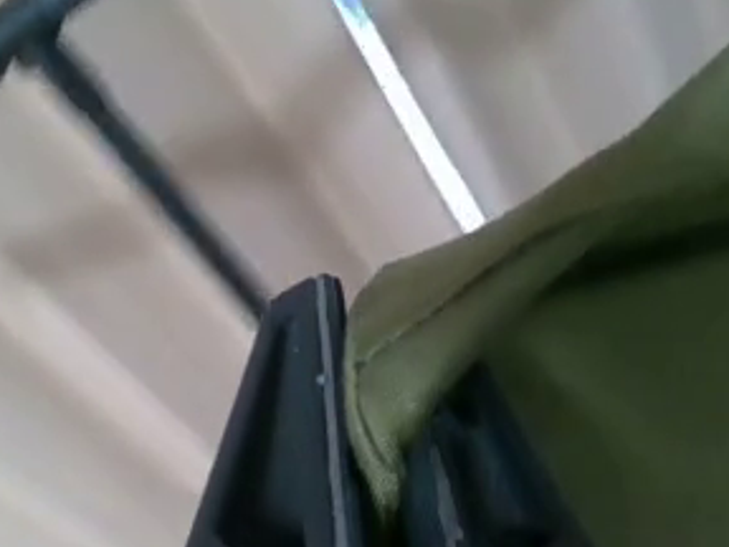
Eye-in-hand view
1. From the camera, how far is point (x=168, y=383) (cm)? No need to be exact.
About 79 cm.
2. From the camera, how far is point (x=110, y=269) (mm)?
Depth: 685 mm.
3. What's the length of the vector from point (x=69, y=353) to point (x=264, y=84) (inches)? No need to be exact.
About 13 in apart.
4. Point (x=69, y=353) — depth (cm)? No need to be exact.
Around 75 cm.
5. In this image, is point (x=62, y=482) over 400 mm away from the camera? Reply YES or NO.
YES.
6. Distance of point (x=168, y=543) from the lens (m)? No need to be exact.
It's about 0.96 m away.
